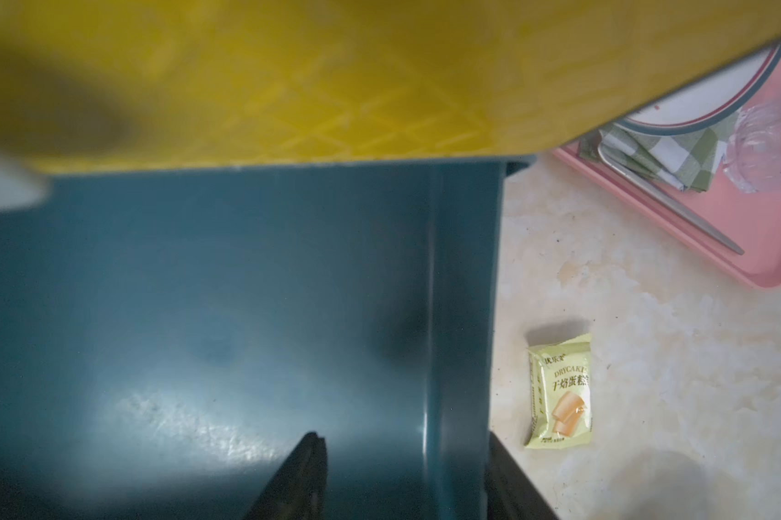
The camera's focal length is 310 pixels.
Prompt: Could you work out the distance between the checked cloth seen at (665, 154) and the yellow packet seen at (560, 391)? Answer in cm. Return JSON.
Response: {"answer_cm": 17.6}

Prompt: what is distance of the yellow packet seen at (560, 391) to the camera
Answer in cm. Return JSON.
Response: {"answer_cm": 22.7}

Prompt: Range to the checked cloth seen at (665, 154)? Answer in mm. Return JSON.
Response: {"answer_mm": 219}

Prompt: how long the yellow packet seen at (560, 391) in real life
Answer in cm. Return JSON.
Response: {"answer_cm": 7.7}

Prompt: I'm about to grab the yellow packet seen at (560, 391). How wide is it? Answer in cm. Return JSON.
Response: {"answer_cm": 4.3}

